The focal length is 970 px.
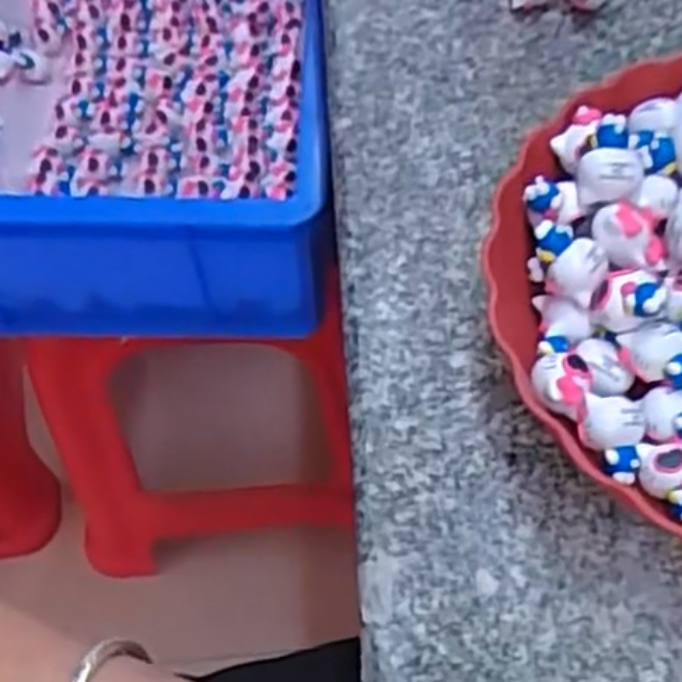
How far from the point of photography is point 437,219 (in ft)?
1.456

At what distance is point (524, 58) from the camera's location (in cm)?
48.8

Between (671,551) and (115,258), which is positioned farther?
(115,258)

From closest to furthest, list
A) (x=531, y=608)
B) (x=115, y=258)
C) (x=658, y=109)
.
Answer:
1. (x=531, y=608)
2. (x=658, y=109)
3. (x=115, y=258)

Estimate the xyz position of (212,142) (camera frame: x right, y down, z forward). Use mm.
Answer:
(-94, -147, 770)

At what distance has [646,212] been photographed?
389 millimetres

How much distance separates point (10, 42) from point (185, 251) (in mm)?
325

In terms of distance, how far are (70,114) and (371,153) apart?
0.403 meters

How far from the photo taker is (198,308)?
0.691 meters

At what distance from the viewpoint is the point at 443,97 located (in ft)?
1.577

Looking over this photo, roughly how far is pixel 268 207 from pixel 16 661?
34.4 centimetres

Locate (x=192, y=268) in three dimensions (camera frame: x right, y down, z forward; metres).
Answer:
(-0.093, -0.045, 0.649)

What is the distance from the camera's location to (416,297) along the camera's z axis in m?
0.421

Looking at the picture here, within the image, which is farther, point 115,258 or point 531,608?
point 115,258

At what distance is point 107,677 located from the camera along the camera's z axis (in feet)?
0.943

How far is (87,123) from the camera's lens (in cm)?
79.0

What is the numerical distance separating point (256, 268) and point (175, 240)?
0.054 meters

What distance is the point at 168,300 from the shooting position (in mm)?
684

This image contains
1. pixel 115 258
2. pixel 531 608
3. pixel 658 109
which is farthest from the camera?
pixel 115 258

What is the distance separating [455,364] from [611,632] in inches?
4.97

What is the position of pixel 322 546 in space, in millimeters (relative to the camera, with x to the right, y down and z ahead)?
(-18, 222, 1035)

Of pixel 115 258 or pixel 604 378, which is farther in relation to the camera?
pixel 115 258
